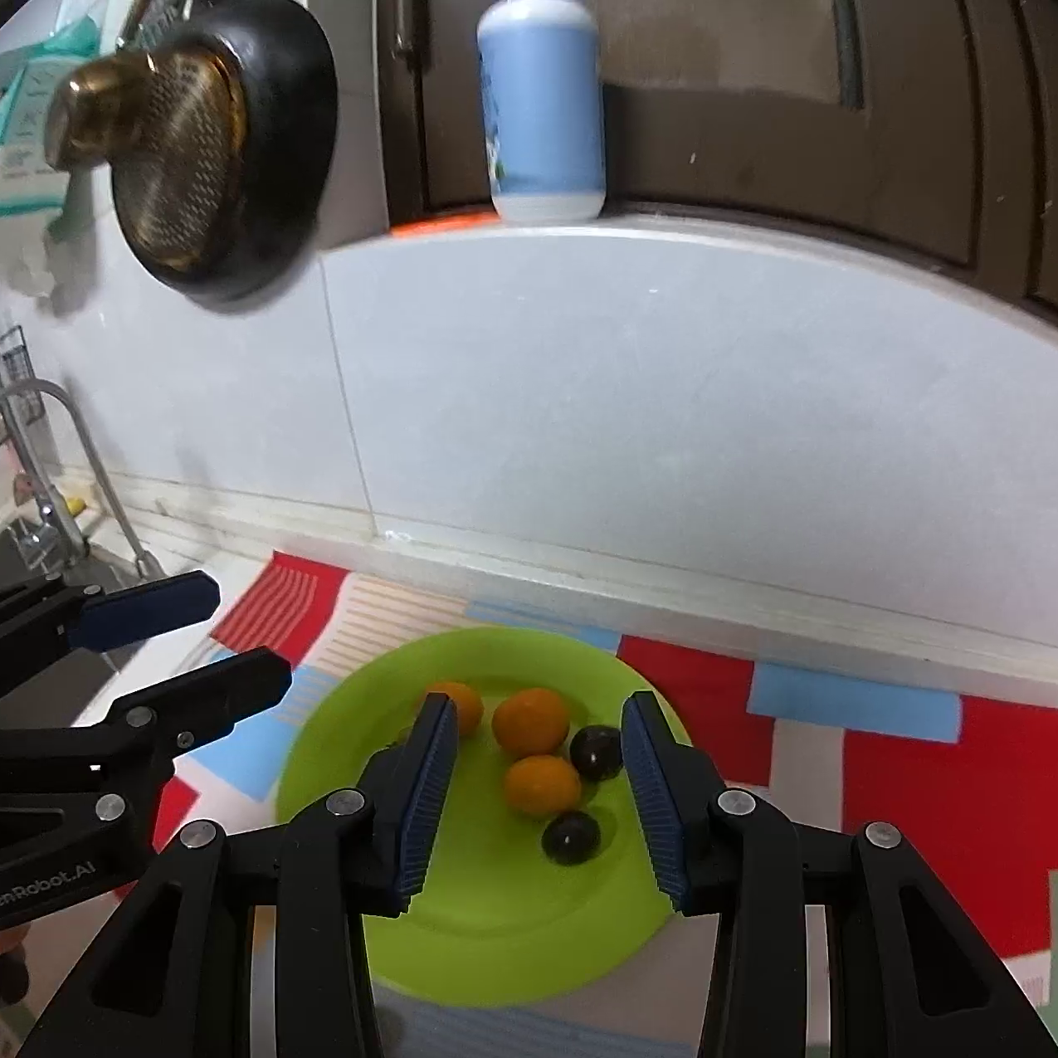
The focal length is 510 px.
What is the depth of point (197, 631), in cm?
34.5
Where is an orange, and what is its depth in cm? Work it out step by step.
Location: (529, 722)
Opposite edges: (491, 726), (568, 717)
Size in pixels = √((568 - 491)² + (726 - 717)²) = 78 px
Real size ≈ 4.0 cm
Distance from the camera = focal length · real size / size in pixels = 510 · 4.0 / 78 = 26.2 cm
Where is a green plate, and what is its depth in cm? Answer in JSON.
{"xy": [501, 924], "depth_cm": 19.1}
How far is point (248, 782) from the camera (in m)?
0.25
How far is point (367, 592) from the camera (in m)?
0.35
